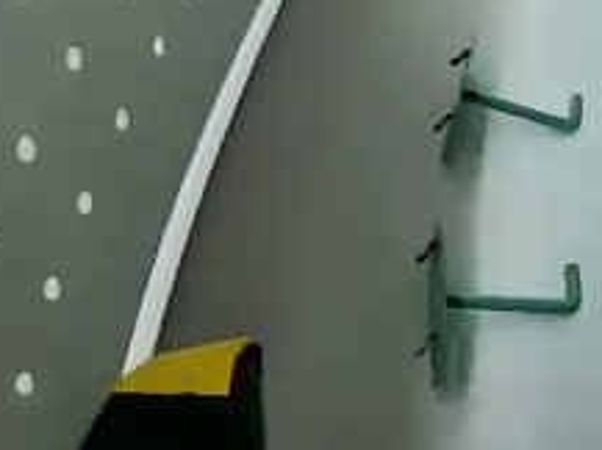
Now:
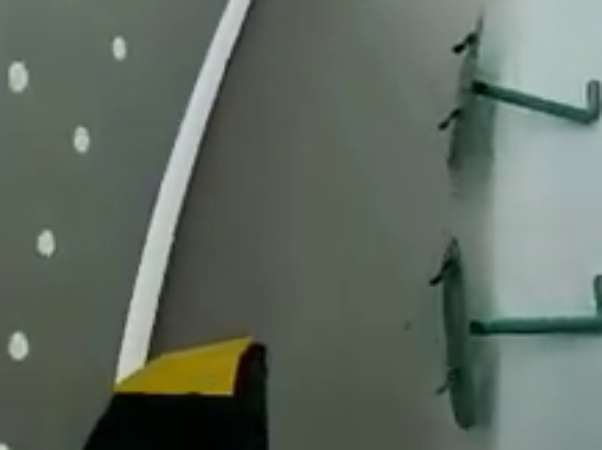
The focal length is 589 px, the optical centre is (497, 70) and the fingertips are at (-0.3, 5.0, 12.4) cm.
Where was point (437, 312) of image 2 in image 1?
[423, 288]
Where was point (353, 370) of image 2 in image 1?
[344, 337]
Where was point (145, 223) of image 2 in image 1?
[157, 234]
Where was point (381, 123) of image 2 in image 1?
[382, 127]
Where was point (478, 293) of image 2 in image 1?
[457, 272]
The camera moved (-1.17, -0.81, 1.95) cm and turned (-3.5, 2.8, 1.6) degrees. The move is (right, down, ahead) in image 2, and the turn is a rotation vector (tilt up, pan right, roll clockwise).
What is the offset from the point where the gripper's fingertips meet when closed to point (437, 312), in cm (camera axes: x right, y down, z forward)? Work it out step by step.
Match in image 1: (423, 288)
Lens distortion: noticeable, but triangulation still works here
Corrected for the turn = (423, 288) rotated by (3.5, -2.8, -1.6) degrees = (401, 252)
Disparity in y = 252 - 312 = -60 px
Pixels from centre = 252 - 70 = 182 px
Depth = (focal length * move down - pixels from centre * move ahead) / disparity = (589 * (-0.81) - 182 * 1.95) / (-60) = (-477.09 - 354.9) / (-60) = -831.99 / (-60) = 13.9 cm
Right of the camera: about -1.5 cm
Down from the camera: about 6.1 cm
Offset = (right, down, depth) - fingertips = (-1.5, 6.1, 13.9) - (-0.3, 5.0, 12.4) = (-1.2, 1.1, 1.5) cm
Would closing now pinch that exact spot? maybe
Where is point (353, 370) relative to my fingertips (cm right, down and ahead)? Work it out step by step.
Match in image 1: (344, 337)
Lens distortion: noticeable, but triangulation still works here
Corrected for the turn = (344, 337) rotated by (3.5, -2.8, -1.6) degrees = (324, 302)
Disparity in y = 302 - 370 = -68 px
Pixels from centre = 302 - 70 = 232 px
Depth = (focal length * move down - pixels from centre * move ahead) / disparity = (589 * (-0.81) - 232 * 1.95) / (-68) = (-477.09 - 452.4) / (-68) = -929.49 / (-68) = 13.7 cm
Right of the camera: about -3.8 cm
Down from the camera: about 7.9 cm
Offset = (right, down, depth) - fingertips = (-3.8, 7.9, 13.7) - (-0.3, 5.0, 12.4) = (-3.5, 2.9, 1.3) cm
Would closing now pinch that exact spot? no
